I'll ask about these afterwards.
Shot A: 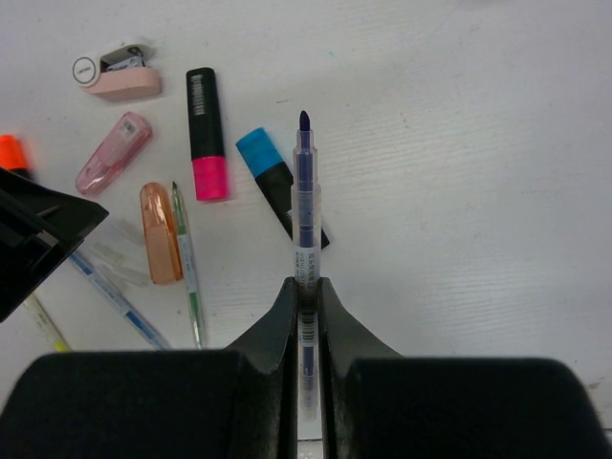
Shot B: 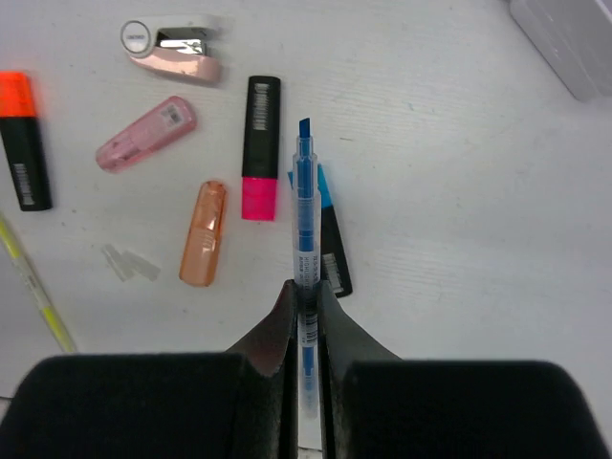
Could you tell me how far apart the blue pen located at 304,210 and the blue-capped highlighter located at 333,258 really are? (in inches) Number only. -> 6.6
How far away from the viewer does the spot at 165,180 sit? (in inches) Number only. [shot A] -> 12.5
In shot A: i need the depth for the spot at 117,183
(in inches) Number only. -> 12.8
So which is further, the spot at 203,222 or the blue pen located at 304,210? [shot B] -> spot at 203,222
